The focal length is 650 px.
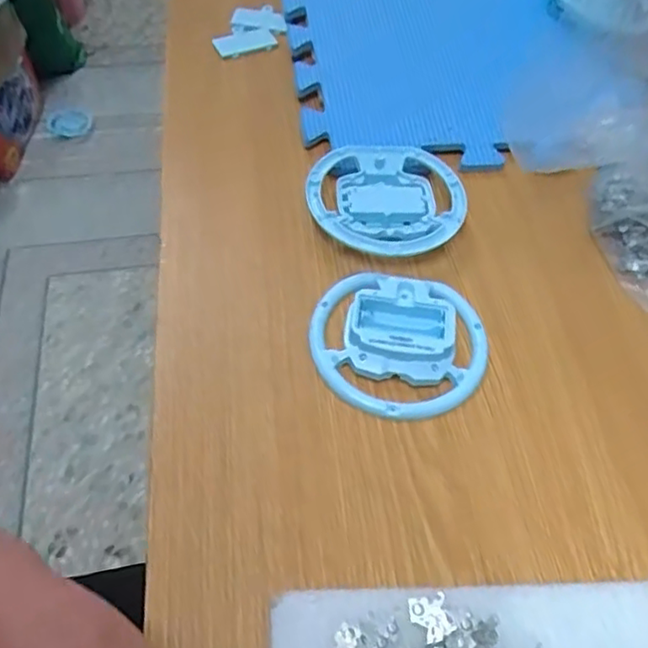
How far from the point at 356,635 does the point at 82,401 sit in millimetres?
1082

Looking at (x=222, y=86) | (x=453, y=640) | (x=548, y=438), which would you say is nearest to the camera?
(x=453, y=640)

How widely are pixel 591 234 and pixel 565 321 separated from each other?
8.9cm

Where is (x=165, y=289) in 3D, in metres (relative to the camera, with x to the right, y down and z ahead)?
(-0.103, -0.022, 0.422)

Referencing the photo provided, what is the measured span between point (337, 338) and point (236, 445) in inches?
3.88

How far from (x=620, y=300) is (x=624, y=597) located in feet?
0.638

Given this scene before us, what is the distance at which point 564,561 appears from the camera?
0.321 meters

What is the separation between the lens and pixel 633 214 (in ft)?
1.441

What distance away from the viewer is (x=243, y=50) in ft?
1.967

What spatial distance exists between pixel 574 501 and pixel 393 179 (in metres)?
0.250

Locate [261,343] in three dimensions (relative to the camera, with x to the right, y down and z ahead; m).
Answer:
(-0.038, 0.012, 0.392)

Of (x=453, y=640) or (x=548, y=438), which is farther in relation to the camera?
(x=548, y=438)

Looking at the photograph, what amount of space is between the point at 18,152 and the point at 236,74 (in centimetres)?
159.3

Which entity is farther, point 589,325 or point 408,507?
point 589,325

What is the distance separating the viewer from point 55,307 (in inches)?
57.28

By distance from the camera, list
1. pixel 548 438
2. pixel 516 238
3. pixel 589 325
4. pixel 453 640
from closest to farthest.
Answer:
1. pixel 453 640
2. pixel 548 438
3. pixel 589 325
4. pixel 516 238

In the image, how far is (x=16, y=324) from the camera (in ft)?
4.779

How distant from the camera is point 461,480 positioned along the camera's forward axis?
34.3cm

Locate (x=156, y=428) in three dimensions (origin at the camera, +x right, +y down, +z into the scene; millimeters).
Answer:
(-93, 58, 360)

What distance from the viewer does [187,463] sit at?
1.121 feet

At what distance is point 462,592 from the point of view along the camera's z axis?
0.297 meters

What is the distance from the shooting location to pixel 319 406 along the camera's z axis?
362mm

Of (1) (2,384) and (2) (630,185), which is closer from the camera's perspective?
(2) (630,185)
